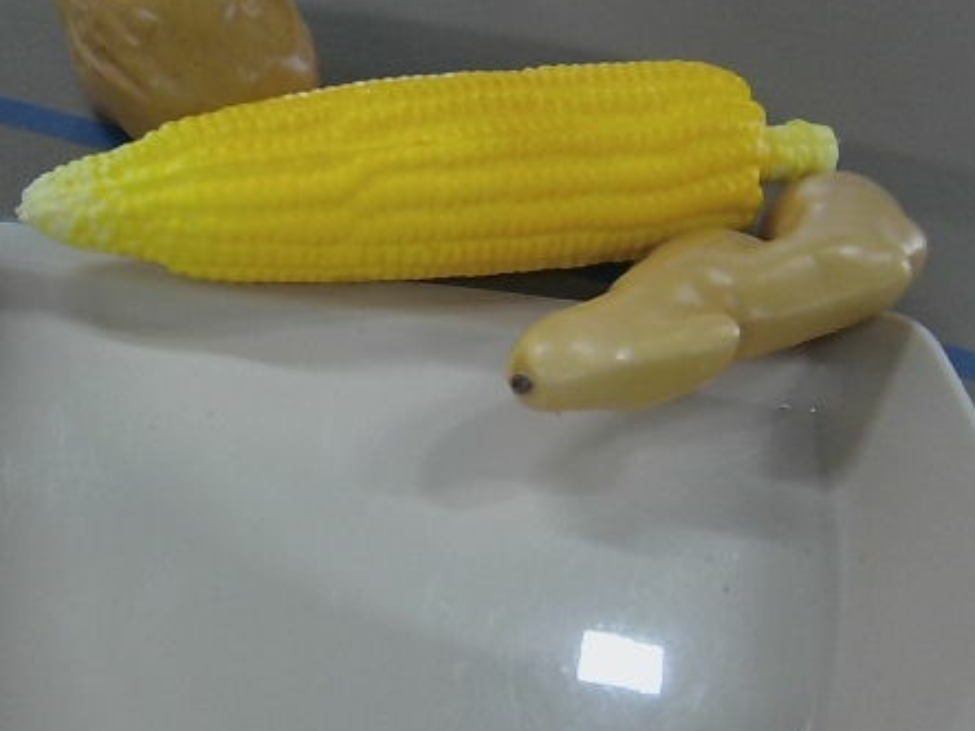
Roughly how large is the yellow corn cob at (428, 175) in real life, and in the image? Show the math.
Real size ≈ 20.7 cm
Edges: (20, 205), (834, 147)
Size in pixels = √((834 - 20)² + (205 - 147)²) = 816 px
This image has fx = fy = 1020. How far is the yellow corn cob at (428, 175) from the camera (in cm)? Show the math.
Depth = focal length · real size / size in pixels = 1020 · 20.7 / 816 = 25.9 cm
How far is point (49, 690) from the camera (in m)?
0.20
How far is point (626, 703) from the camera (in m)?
0.21
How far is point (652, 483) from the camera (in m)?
0.24
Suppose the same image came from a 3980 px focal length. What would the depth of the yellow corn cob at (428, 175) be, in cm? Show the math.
Depth = focal length · real size / size in pixels = 3980 · 20.7 / 816 = 101.0 cm
